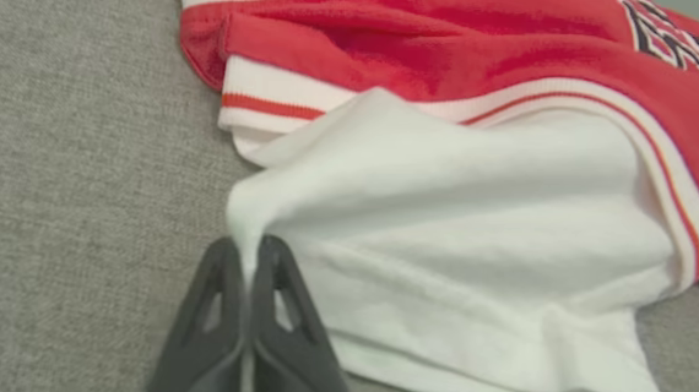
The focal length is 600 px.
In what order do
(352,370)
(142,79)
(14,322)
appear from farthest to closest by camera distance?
(142,79), (352,370), (14,322)

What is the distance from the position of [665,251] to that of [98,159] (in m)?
0.140

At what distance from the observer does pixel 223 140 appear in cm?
15.0

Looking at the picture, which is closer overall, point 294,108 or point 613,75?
point 294,108

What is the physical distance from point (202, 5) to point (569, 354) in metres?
0.129

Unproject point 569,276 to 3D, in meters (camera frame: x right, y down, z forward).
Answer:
(0.051, 0.019, 0.153)

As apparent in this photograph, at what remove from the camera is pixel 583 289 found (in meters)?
0.158

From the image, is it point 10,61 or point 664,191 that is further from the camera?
point 664,191

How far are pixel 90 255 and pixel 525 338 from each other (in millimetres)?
101

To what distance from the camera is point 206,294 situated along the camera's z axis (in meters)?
0.087

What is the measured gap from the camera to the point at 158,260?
0.400 ft

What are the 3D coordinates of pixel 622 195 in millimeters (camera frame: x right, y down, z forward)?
(66, 0, 164)

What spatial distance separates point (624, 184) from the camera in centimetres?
16.3

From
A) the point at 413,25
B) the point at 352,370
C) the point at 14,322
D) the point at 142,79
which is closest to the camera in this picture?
the point at 14,322

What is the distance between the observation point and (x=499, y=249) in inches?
5.57

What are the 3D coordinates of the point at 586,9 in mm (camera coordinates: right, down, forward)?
(71, -57, 203)

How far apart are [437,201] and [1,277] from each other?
91 millimetres

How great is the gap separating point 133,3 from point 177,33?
16 mm

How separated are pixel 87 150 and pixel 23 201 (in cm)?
2.0

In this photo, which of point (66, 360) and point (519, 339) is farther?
point (519, 339)

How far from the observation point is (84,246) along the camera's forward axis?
0.379 ft

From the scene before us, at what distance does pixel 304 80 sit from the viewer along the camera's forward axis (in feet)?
0.529

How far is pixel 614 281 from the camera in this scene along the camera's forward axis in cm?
16.2
